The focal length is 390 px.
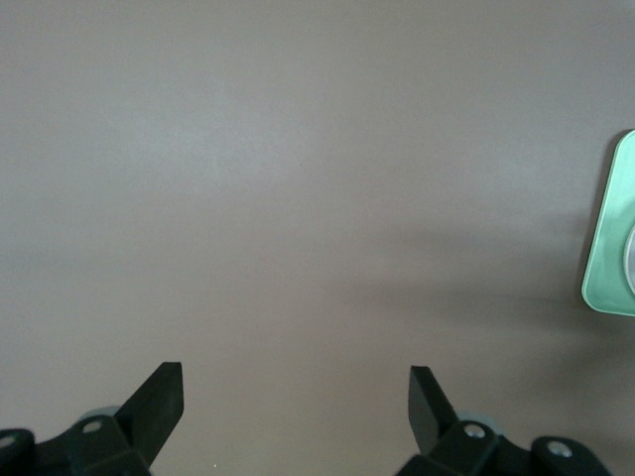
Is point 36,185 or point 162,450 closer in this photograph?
point 36,185

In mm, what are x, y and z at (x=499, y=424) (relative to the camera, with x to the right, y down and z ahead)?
(281, 287, 599)

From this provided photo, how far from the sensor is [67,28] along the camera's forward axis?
1.772 ft

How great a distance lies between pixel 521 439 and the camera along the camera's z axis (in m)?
0.601

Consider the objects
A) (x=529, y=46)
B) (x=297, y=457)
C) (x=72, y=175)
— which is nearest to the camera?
(x=529, y=46)

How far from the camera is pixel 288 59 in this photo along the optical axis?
536 millimetres

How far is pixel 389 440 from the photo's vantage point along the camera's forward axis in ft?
2.000

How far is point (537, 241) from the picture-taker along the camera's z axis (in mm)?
560

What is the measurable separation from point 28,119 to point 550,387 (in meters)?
0.882

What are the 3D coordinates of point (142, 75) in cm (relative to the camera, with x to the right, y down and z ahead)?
(-25.5, -23.8, 54.6)

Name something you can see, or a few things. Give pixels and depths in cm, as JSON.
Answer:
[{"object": "tray", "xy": [607, 248], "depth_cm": 55.3}]

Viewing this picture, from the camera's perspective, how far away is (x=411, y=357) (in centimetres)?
59.0

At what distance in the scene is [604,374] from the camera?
0.583 metres

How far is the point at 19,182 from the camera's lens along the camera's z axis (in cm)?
57.3

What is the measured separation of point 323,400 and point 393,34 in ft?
1.805

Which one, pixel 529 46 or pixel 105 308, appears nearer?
pixel 529 46

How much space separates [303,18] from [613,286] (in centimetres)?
58.9

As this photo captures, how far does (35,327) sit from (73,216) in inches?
7.62
